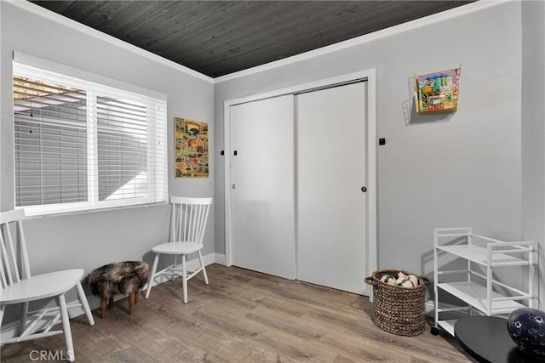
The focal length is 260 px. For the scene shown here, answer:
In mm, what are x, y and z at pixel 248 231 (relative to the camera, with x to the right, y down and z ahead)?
(-295, 611, 3150)

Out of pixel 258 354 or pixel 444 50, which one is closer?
pixel 258 354

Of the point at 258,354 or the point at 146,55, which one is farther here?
the point at 146,55

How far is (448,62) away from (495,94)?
1.34ft

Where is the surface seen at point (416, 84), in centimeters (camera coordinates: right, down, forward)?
(114, -77, 204)

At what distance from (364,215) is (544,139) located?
129 centimetres

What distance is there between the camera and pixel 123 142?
97.3 inches

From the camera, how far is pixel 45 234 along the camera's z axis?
1.94 metres

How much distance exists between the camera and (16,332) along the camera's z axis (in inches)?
70.0

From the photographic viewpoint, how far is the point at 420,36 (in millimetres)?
2096

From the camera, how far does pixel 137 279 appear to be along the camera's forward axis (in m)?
2.06

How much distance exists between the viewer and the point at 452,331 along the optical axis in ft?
5.49

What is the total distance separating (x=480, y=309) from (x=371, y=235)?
3.01 ft

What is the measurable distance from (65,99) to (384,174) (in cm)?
271

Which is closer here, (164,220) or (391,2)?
(391,2)

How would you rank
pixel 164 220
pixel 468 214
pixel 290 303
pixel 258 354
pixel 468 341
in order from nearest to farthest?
1. pixel 468 341
2. pixel 258 354
3. pixel 468 214
4. pixel 290 303
5. pixel 164 220

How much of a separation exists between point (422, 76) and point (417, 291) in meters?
1.64

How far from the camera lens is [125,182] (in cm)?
250

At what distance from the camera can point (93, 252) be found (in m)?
2.21

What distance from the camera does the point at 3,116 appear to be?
1.75 metres

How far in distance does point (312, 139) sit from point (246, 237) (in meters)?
1.42

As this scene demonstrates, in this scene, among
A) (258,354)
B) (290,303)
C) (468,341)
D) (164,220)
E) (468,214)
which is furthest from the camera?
(164,220)

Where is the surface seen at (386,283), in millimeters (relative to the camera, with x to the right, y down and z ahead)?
(831, 747, 1893)
